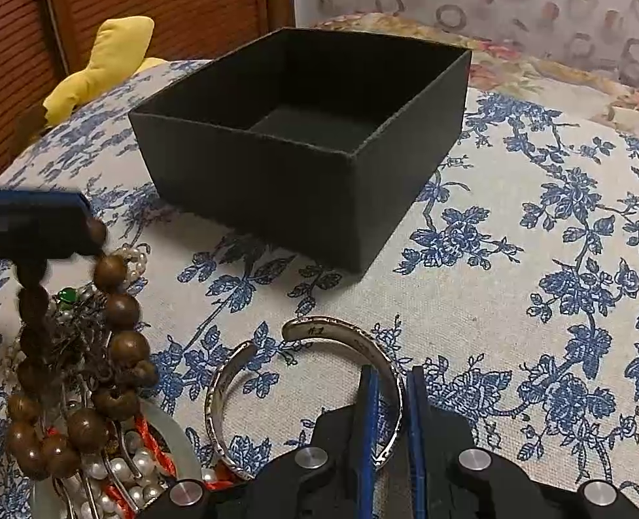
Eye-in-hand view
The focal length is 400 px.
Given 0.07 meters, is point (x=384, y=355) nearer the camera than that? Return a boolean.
false
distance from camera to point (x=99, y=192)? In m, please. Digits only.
0.237
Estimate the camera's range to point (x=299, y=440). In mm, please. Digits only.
119
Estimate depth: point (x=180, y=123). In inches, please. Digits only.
6.1
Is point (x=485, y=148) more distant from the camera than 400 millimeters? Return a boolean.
false
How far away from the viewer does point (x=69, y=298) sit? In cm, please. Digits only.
16.1
